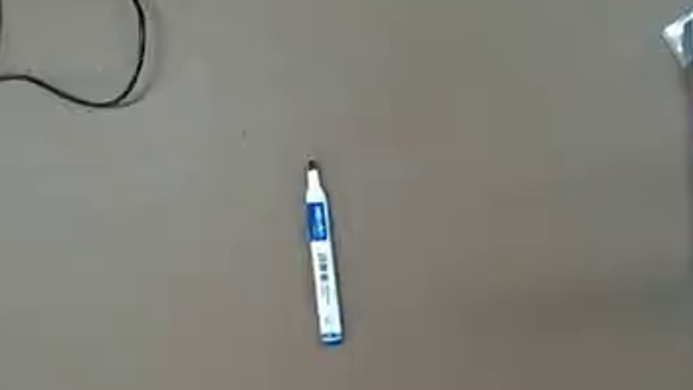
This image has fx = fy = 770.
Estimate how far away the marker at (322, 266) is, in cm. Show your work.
True span ≈ 13.6 cm
Endpoints: (312, 161), (331, 344)
Apparent span = √((331 − 312)² + (344 − 161)²) = 184 px
Distance = focal length × true span / apparent span = 770 × 13.6 / 184 = 56.9 cm
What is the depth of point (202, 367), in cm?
59.7
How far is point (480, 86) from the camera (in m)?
0.543
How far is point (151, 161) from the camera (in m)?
0.575
